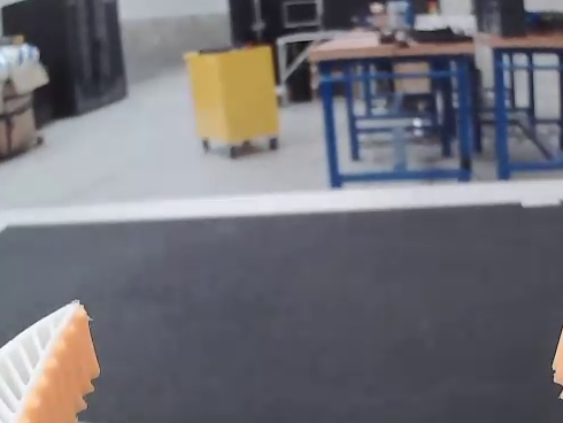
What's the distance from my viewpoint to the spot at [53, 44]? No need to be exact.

The spot at [53, 44] sits about 718 centimeters away.

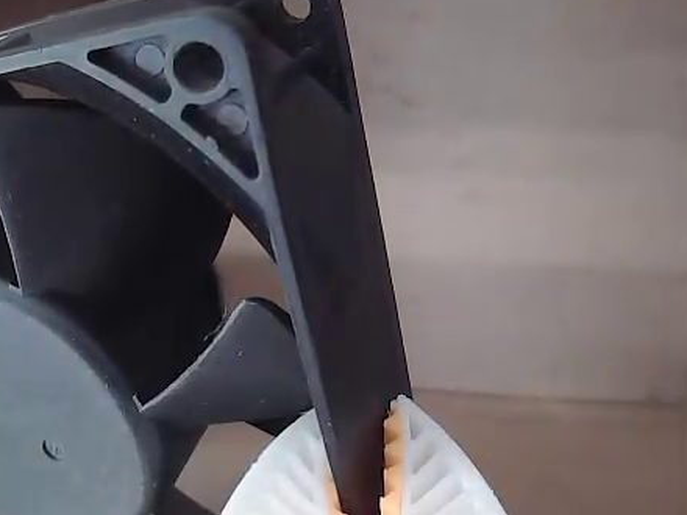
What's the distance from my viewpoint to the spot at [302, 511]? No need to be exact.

The spot at [302, 511] sits about 12 centimeters away.

